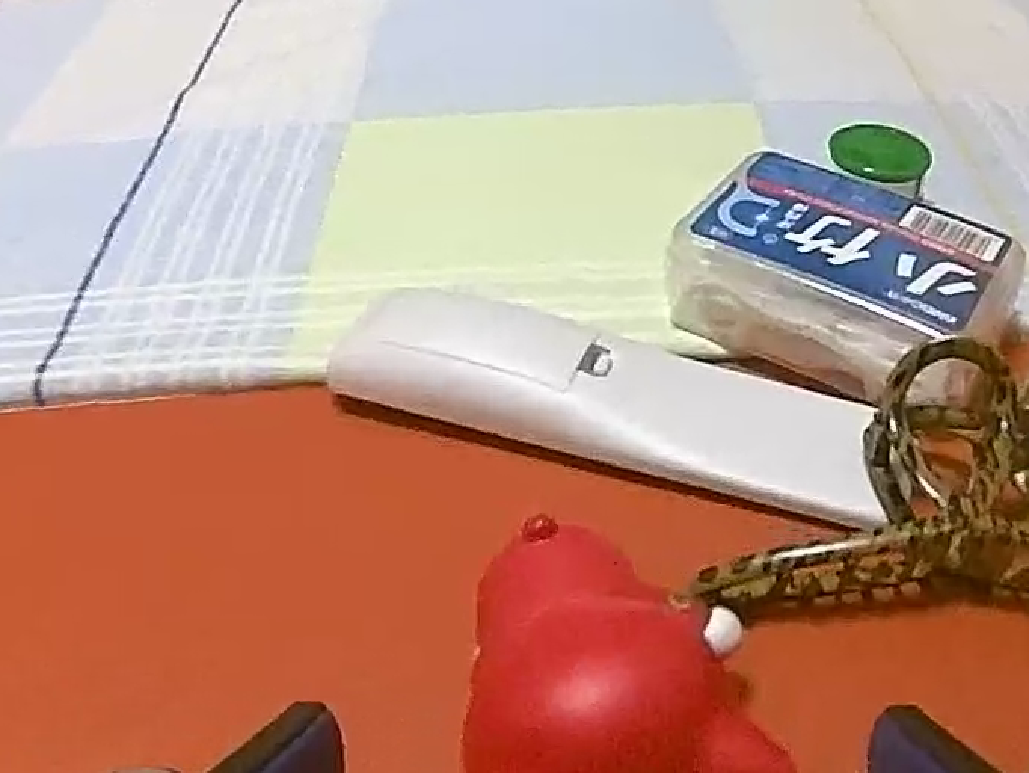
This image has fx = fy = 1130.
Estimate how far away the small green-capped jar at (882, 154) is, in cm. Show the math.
True size ≈ 3.1 cm
Edge pixels: (829, 138), (930, 169)
Apparent size = sqrt((930 - 829)^2 + (169 - 138)^2) = 106 px
Distance = focal length * true size / apparent size = 1130 * 3.1 / 106 = 33.0 cm
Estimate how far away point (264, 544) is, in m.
0.247
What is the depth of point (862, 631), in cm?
22.9
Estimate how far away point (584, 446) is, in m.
0.263
